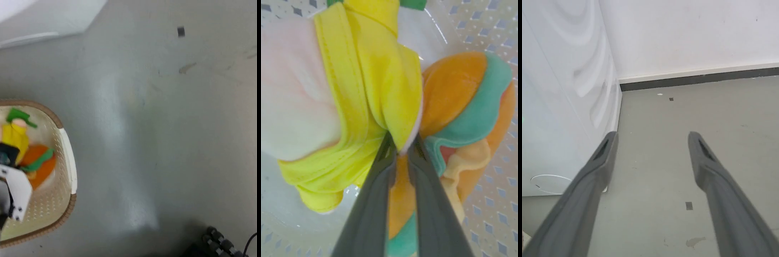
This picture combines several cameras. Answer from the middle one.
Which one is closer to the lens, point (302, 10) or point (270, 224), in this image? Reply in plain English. Of point (302, 10) and point (270, 224), the lower depth value goes to point (302, 10).
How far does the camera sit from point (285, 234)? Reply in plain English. Along the camera's viewing axis, point (285, 234) is 0.187 m out.
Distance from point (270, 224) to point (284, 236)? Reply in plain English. Measured point to point, point (284, 236) and point (270, 224) are 0.019 m apart.
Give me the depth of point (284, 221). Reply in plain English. From the viewpoint of this photo, point (284, 221) is 0.195 m away.
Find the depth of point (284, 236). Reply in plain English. In camera coordinates, point (284, 236) has a depth of 0.185 m.
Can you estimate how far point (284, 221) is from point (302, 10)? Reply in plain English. The Euclidean distance from point (302, 10) to point (284, 221) measures 0.206 m.
